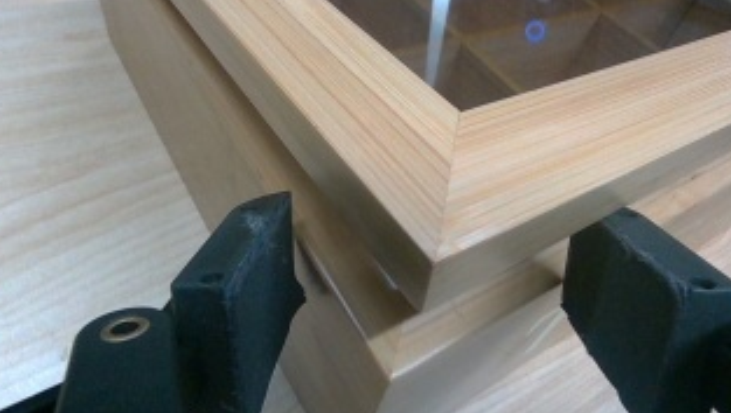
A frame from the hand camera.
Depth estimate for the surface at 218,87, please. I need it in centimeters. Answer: Approximately 12 cm
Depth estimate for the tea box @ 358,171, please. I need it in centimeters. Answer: Approximately 7 cm
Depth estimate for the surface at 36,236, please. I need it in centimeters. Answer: Approximately 17 cm
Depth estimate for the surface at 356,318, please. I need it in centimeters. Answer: Approximately 8 cm
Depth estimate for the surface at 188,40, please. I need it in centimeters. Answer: Approximately 13 cm
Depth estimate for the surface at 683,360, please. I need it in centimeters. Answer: Approximately 7 cm
